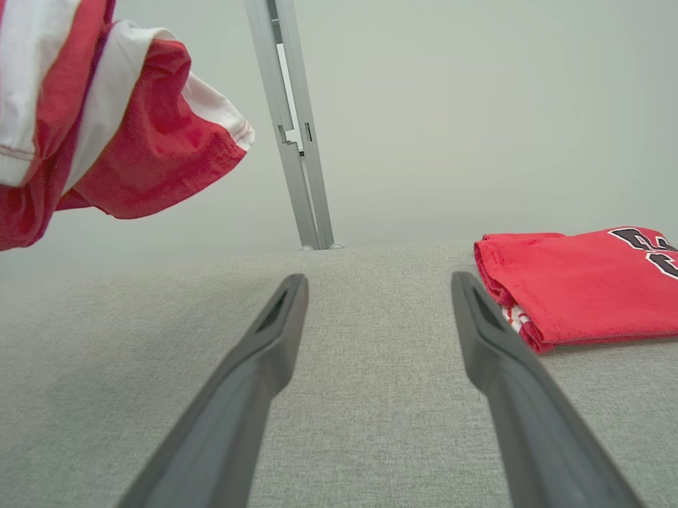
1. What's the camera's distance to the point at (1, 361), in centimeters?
37.6 cm
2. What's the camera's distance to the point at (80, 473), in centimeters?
24.8 cm
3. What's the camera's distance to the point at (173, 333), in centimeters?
36.7 cm
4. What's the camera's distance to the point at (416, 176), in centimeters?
73.8 cm
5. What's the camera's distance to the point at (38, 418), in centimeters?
29.7 cm
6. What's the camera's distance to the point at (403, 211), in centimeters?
77.9 cm
